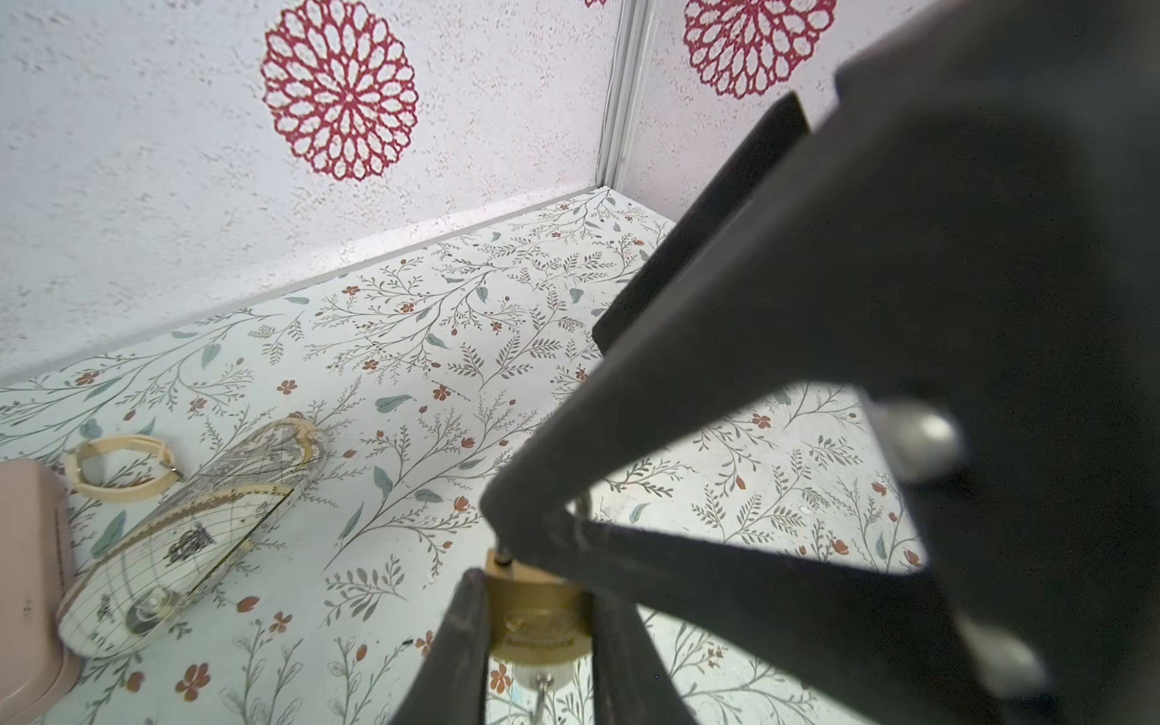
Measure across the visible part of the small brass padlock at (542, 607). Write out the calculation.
True size ~ 2.0 cm
Endpoints: (489, 607), (591, 607)
Apparent size = 591 - 489 = 102 px
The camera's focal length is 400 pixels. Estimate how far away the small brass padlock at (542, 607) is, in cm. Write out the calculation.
Depth = focal length * true size / apparent size = 400 * 2.0 / 102 = 7.8 cm
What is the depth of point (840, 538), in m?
0.324
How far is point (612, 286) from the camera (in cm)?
53.9
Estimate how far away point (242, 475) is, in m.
0.279
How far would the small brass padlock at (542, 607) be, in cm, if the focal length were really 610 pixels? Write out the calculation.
Depth = focal length * true size / apparent size = 610 * 2.0 / 102 = 12.0 cm
